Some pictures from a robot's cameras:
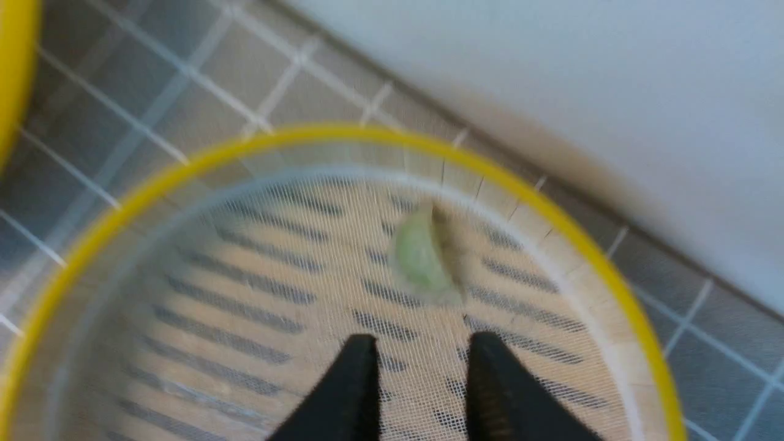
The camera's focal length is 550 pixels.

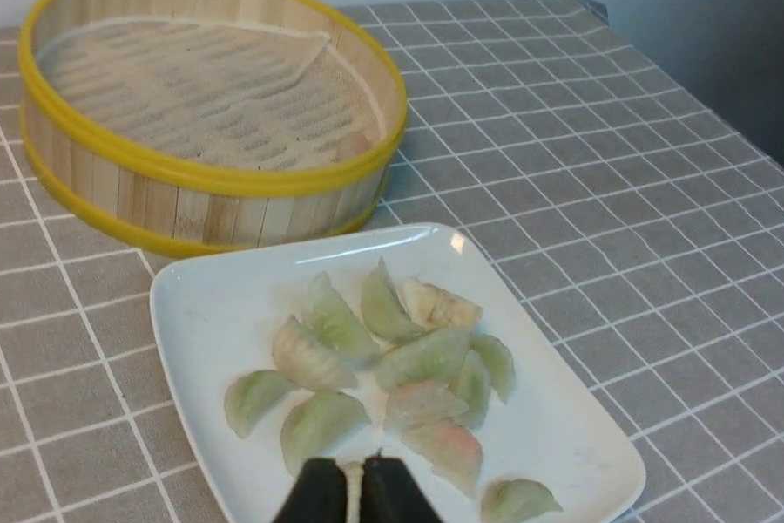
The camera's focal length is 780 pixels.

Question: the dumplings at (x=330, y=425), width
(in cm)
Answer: ~2.9 centimeters

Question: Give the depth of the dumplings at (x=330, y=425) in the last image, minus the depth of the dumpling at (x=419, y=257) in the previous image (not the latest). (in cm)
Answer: 13.7 centimeters

